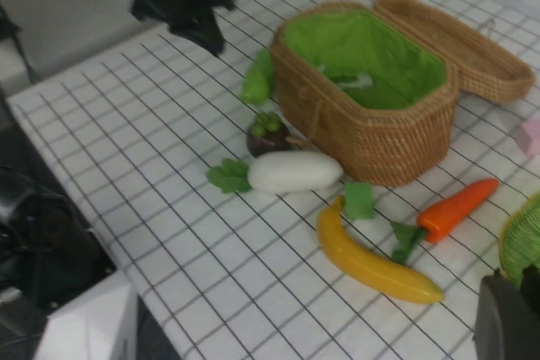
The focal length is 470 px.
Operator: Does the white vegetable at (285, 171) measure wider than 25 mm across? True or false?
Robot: true
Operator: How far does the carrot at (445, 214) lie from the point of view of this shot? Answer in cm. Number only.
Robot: 57.6
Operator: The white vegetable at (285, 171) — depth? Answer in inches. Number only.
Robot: 24.6
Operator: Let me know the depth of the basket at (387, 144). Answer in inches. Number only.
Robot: 23.1
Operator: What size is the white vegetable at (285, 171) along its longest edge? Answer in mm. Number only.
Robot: 127
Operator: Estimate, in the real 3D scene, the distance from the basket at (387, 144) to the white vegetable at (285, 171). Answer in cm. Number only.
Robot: 14.0
